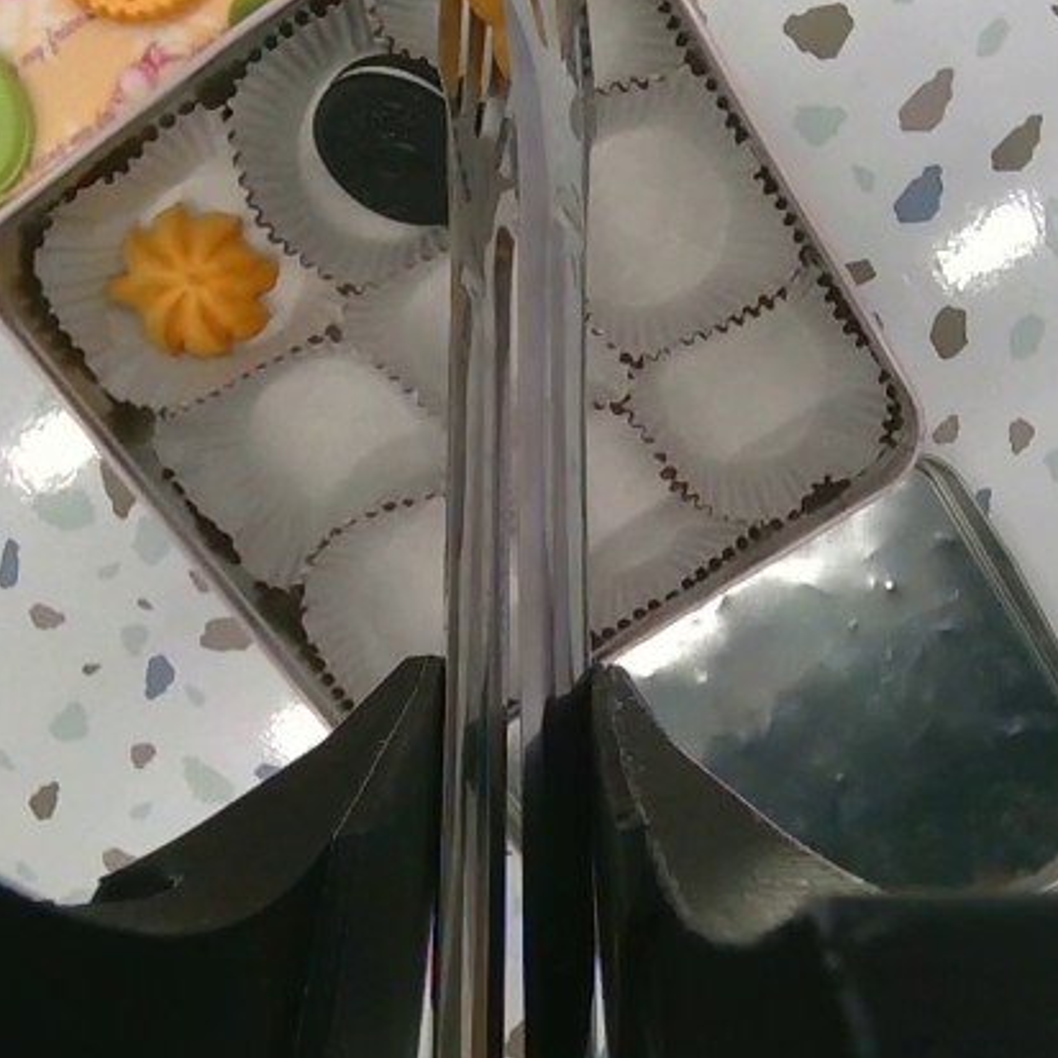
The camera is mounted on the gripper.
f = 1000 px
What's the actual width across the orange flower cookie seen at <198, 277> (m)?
0.040 m.
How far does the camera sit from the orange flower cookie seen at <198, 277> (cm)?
27.5 cm.
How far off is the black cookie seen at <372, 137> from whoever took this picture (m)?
0.258 m.
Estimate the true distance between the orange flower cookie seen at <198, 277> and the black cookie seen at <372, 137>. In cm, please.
6.3 cm.
